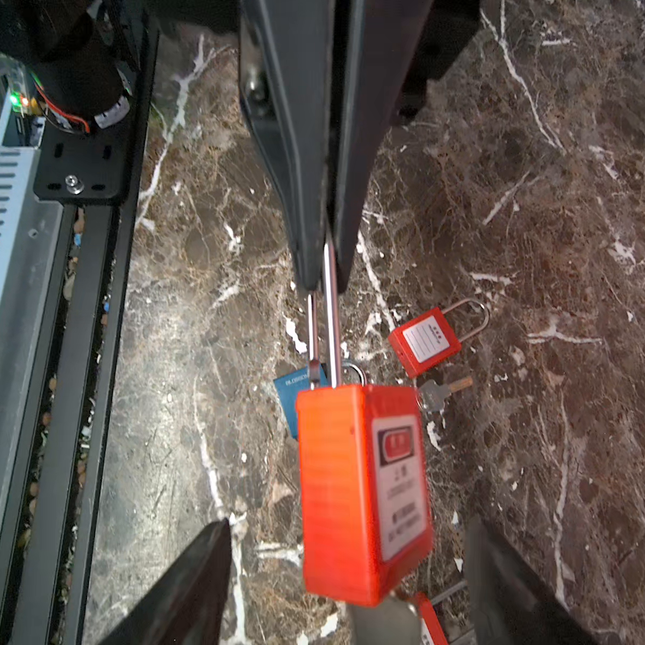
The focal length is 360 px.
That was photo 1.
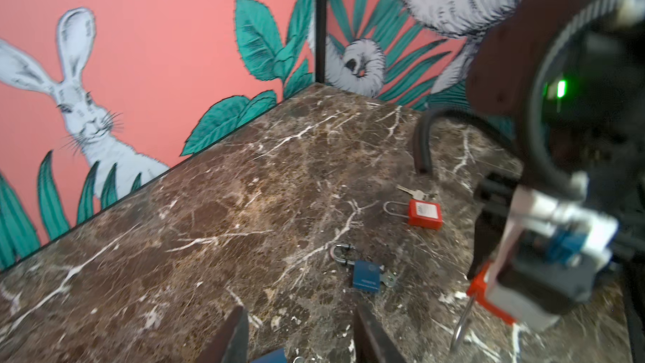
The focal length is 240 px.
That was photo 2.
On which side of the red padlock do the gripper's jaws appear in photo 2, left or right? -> Left.
